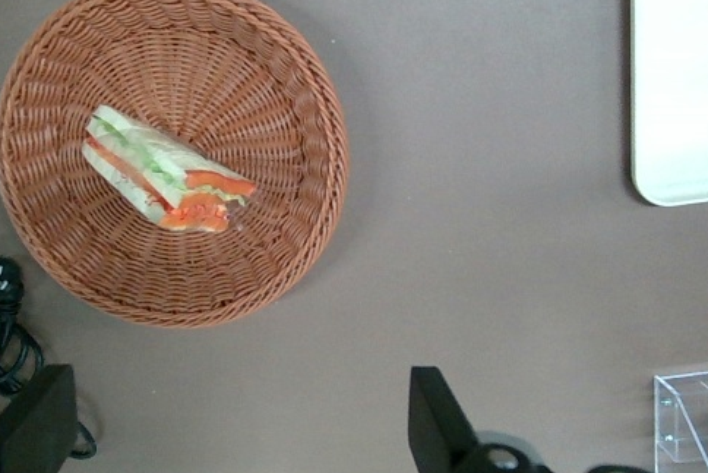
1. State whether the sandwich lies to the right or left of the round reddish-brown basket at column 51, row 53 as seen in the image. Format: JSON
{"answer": "right"}
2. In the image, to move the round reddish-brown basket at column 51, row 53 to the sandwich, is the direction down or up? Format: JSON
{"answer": "down"}
